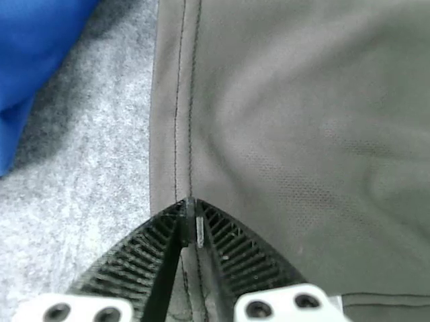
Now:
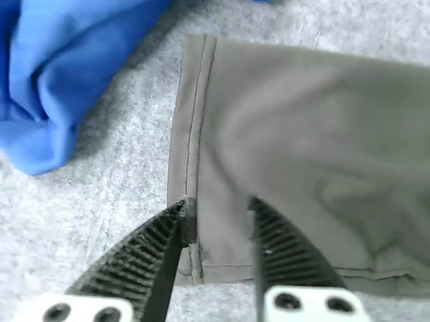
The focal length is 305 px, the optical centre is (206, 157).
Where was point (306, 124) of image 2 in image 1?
[338, 93]
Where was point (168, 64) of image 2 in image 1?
[144, 29]
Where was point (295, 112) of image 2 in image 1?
[320, 78]
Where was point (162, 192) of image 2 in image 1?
[147, 203]
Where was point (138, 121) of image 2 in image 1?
[109, 107]
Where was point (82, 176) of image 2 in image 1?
[37, 188]
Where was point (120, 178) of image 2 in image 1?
[88, 186]
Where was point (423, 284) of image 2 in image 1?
out of view
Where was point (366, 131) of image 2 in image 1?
[422, 95]
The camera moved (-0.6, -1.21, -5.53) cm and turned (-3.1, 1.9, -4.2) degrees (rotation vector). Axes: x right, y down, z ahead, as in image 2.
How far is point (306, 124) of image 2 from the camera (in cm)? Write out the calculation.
Match in image 1: (338, 93)
Lens distortion: small
Without the rotation = (338, 93) rotated by (3.1, -1.9, 4.2) degrees = (333, 86)
Disparity in y = 86 - 124 = -38 px
Pixels from centre = 86 - 157 = -71 px
Depth = (focal length * move down - pixels from centre * move ahead) / disparity = (305 * (-1.21) - (-71) * (-5.53)) / (-38) = (-369.05 - 392.63) / (-38) = -761.68 / (-38) = 20.0 cm
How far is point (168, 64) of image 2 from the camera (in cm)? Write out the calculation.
Match in image 1: (144, 29)
Lens distortion: small
Without the rotation = (144, 29) rotated by (3.1, -1.9, 4.2) degrees = (142, 3)
Disparity in y = 3 - 64 = -61 px
Pixels from centre = 3 - 157 = -154 px
Depth = (focal length * move down - pixels from centre * move ahead) / disparity = (305 * (-1.21) - (-154) * (-5.53)) / (-61) = (-369.05 - 851.62) / (-61) = -1220.67 / (-61) = 20.0 cm
